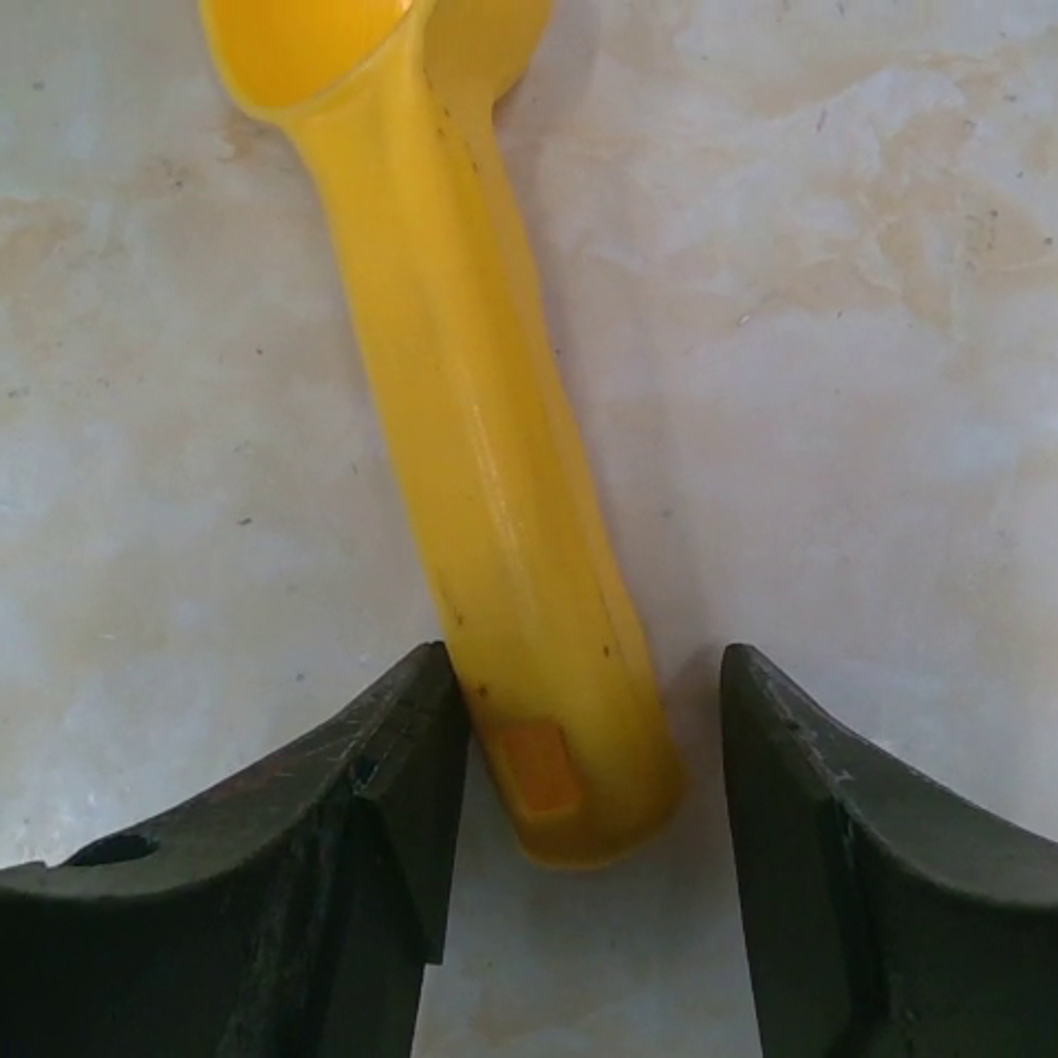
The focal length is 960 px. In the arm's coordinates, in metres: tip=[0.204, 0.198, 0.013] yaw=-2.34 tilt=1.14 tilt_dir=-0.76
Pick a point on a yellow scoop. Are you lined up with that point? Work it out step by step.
Yellow scoop: pixel (378, 78)
Going straight down, the gripper lands at: (590, 667)
Gap right in the image ≈ -0.026 m
Gap up in the image ≈ 0.072 m
Image right, in the arm's axes = (cos(yaw), sin(yaw)) = (cos(-2.34), sin(-2.34)) = (-0.696, -0.718)
Image up, in the arm's axes = (-sin(yaw), cos(yaw)) = (0.718, -0.696)
Move = gap right × image right + gap up × image up = -0.026 × (-0.696, -0.718) + 0.072 × (0.718, -0.696) = (0.070, -0.031) m
Target = tip + move = (0.204, 0.198) + (0.070, -0.031) = (0.274, 0.167) m
Length of the move = √(0.070² + (-0.031)²) = 0.077 m
Lined up (within 0.02 m)? 0.077 ≥ 0.02, so no
